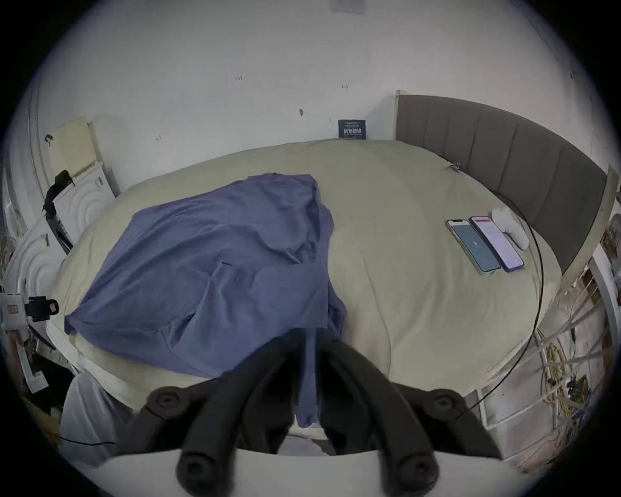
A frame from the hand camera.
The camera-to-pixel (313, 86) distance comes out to 781 mm.
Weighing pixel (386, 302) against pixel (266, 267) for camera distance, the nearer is pixel (386, 302).
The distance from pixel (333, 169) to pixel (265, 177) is 212 mm.
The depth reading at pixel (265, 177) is 446 mm.
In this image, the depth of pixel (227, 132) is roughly 898 mm.
